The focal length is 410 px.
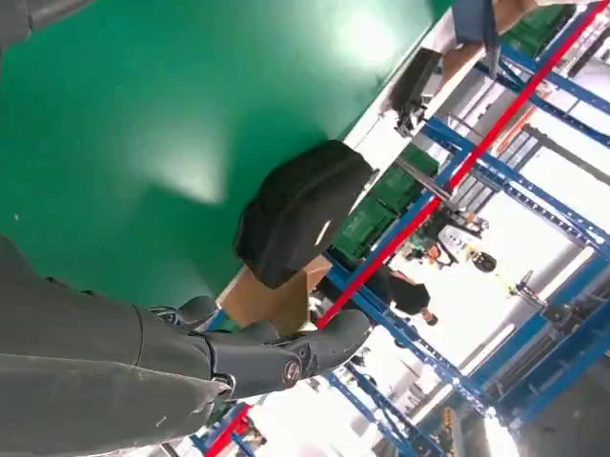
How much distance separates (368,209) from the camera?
275.5 centimetres

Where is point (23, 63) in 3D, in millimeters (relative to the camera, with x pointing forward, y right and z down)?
(261, -190, -112)

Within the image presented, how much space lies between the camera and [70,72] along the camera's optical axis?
0.960 ft

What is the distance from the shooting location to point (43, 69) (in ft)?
0.899

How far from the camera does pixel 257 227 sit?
721 mm

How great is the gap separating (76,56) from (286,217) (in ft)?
1.400

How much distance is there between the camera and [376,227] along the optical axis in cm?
274.6

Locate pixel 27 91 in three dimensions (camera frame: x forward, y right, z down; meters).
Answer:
(0.275, -0.198, -0.098)

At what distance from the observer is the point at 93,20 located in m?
0.280

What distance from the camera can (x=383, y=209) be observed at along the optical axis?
273.1 centimetres

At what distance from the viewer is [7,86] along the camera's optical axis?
0.859 feet

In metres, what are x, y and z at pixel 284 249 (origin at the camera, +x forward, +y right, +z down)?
(0.733, -0.038, 0.038)

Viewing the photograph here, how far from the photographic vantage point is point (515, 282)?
4.177 metres
